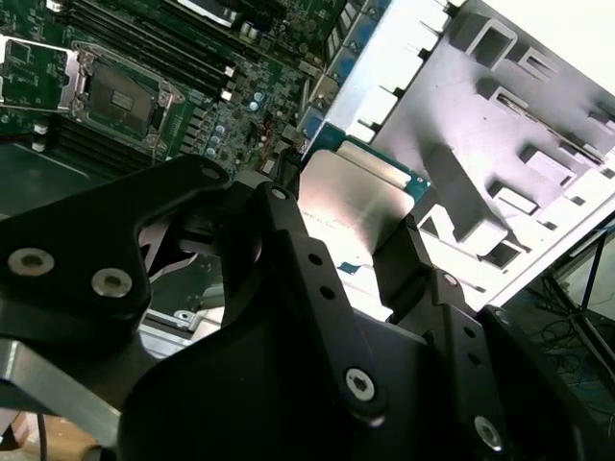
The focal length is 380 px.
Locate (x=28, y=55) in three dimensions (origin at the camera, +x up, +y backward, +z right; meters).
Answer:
(0.154, -0.333, -0.246)

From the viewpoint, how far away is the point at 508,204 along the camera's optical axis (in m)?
0.41

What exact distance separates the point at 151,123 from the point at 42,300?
0.34m

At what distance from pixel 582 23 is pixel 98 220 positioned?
0.41 metres

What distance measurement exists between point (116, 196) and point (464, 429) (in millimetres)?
84

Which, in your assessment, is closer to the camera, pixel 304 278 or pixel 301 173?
pixel 304 278

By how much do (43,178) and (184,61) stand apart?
0.586ft

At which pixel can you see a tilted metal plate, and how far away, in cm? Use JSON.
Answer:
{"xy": [360, 206], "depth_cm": 14.6}

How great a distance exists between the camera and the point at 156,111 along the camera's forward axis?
1.171ft

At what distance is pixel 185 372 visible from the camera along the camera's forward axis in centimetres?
6.1

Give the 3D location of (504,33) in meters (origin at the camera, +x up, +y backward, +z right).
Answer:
(0.155, -0.297, 0.157)

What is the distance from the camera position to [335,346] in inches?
2.70

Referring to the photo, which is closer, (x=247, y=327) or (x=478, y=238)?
(x=247, y=327)

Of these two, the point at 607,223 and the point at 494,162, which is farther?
the point at 607,223

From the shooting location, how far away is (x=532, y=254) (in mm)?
474

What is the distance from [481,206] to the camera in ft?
0.96

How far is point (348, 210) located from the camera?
5.76 inches

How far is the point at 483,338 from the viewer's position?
0.314ft
